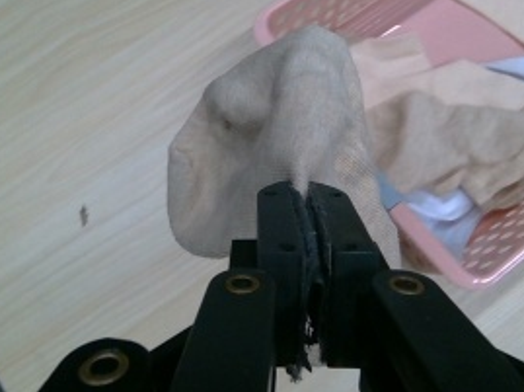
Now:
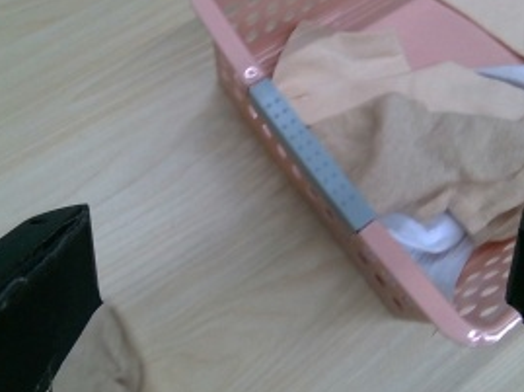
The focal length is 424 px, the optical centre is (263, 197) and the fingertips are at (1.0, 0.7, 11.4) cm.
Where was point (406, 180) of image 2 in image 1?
[426, 165]
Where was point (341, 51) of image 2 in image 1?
[371, 54]
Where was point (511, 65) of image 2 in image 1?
[518, 57]
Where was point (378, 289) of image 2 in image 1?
[406, 252]
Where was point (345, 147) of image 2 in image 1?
[376, 137]
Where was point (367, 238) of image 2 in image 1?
[395, 214]
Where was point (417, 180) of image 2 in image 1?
[435, 164]
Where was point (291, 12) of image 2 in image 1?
[328, 24]
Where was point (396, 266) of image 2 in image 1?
[416, 234]
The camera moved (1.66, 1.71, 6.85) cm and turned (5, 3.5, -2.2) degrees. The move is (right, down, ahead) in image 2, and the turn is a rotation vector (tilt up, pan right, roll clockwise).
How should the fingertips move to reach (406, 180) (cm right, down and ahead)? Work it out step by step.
Match in image 1: (426, 165)
Lens distortion: small
Corrected for the turn = (426, 165) rotated by (-5, -3.5, 2.2) degrees = (397, 208)
Shift in y = 208 - 180 = 28 px
Pixels from centre = 208 - 197 = 11 px
Depth = (focal length × move down - pixels from centre × move ahead) / shift = (424 × 1.71 - 11 × 6.85) / 28 = (725.04 - 75.35) / 28 = 649.69 / 28 = 23.2 cm
Right of the camera = (x - centre x) × depth / focal length = (406 - 263) × 23.2 / 424 = 7.8 cm
Down from the camera = (y - centre y) × depth / focal length = (180 - 197) × 23.2 / 424 = -0.9 cm
Offset = (right, down, depth) - fingertips = (7.8, -0.9, 23.2) - (1.0, 0.7, 11.4) = (6.8, -1.6, 11.8) cm
Between the fingers? no
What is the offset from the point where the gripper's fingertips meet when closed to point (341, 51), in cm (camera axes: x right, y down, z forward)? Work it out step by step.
Match in image 1: (371, 54)
Lens distortion: small
Corrected for the turn = (371, 54) rotated by (-5, -3.5, 2.2) degrees = (346, 99)
Shift in y = 99 - 51 = 48 px
Pixels from centre = 99 - 197 = -98 px
Depth = (focal length × move down - pixels from centre × move ahead) / shift = (424 × 1.71 - (-98) × 6.85) / 48 = (725.04 - (-671.3)) / 48 = 1396.34 / 48 = 29.1 cm
Right of the camera = (x - centre x) × depth / focal length = (341 - 263) × 29.1 / 424 = 5.4 cm
Down from the camera = (y - centre y) × depth / focal length = (51 - 197) × 29.1 / 424 = -10.0 cm
Offset = (right, down, depth) - fingertips = (5.4, -10.0, 29.1) - (1.0, 0.7, 11.4) = (4.4, -10.7, 17.7) cm
Between the fingers? no
